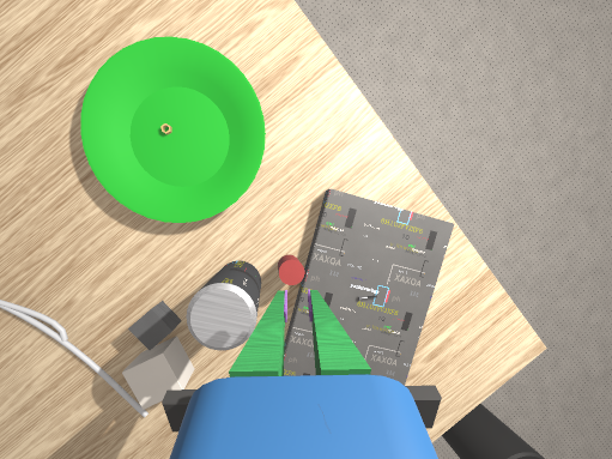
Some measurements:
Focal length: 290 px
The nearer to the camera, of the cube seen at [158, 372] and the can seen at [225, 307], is the can.
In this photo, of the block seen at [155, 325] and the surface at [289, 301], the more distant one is the surface at [289, 301].
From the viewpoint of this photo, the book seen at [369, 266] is 33.4 centimetres away.
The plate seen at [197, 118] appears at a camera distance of 32.5 centimetres.
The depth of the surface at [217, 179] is 32.7 centimetres.
